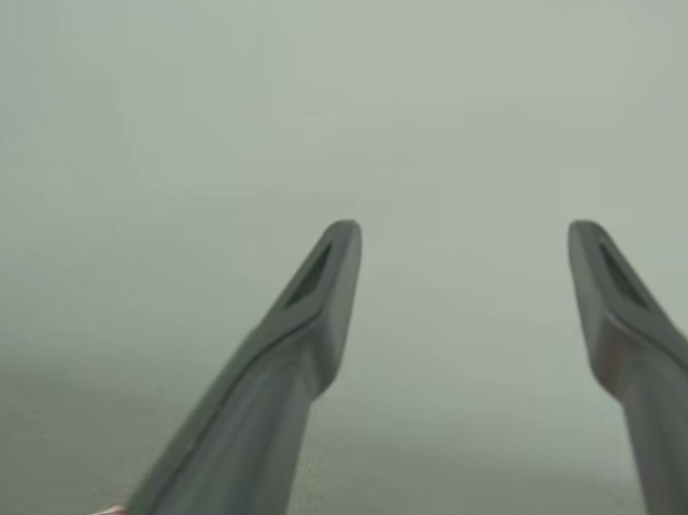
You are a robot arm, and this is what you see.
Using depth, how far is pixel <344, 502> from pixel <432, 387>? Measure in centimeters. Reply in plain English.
The distance separating pixel <344, 502> and pixel <432, 387> is roughly 17.1 cm.

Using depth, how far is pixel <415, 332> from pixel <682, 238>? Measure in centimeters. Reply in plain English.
The distance separating pixel <415, 332> and pixel <682, 238> is roughly 25.5 cm.

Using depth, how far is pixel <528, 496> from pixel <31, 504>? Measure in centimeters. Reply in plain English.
The distance separating pixel <528, 496> and pixel <31, 504> is roughly 31.4 cm.

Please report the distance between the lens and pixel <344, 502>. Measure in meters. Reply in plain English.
The distance from the camera to pixel <344, 502> is 0.367 m.

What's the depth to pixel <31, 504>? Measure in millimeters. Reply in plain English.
The depth of pixel <31, 504> is 364 mm.

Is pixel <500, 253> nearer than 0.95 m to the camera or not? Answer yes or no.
Yes.

